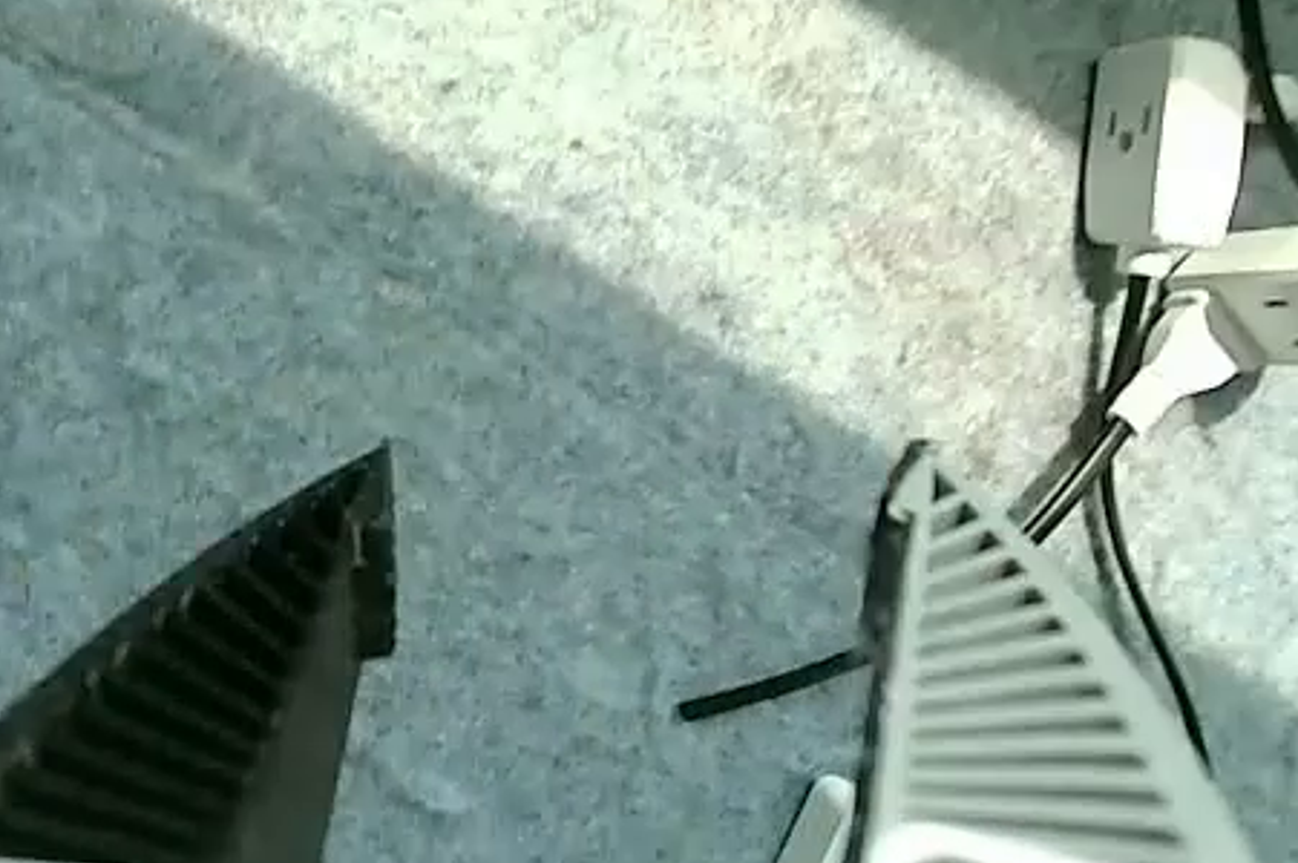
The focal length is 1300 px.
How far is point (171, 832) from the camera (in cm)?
8.4
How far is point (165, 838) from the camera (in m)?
0.08
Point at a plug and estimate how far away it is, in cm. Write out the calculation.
Location: (1167, 142)
Opposite edges: (1156, 248), (1174, 39)
Span in pixels = sqrt((1174 - 1156)**2 + (248 - 39)**2) = 210 px
True span ~ 4.7 cm
Distance from the camera = focal length * true span / span in pixels = 1300 * 4.7 / 210 = 29.1 cm
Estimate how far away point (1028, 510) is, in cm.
31.1
